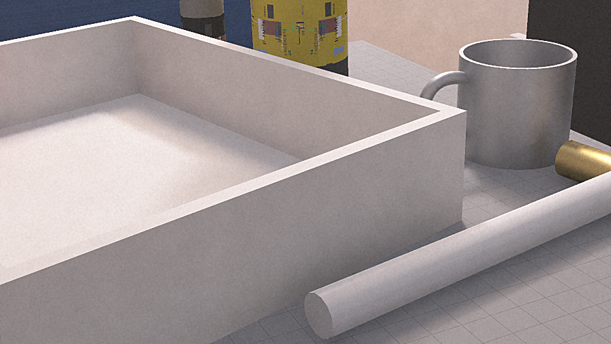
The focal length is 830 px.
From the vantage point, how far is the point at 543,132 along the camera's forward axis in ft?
1.984

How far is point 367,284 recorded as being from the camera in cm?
42.6

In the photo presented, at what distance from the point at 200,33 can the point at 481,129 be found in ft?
1.043

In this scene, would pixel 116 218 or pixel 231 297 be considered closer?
pixel 231 297

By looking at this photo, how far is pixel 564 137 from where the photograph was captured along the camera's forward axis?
24.39 inches

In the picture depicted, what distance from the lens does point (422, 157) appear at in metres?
0.497

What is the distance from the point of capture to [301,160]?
0.638 m

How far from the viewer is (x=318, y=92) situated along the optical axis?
0.600m

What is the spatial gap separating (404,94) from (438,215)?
0.273 ft

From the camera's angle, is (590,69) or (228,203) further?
(590,69)

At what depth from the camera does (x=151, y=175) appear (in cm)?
62.0

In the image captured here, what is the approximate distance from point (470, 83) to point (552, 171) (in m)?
0.088

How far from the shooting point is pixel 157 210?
56.4cm

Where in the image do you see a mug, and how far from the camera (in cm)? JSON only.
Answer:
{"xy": [513, 100], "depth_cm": 59.5}

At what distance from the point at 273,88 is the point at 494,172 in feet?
0.585

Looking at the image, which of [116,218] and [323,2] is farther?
[323,2]

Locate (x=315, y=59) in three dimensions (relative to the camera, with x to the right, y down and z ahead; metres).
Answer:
(0.009, -0.100, 0.736)

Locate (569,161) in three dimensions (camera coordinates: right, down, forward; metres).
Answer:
(0.184, -0.007, 0.581)
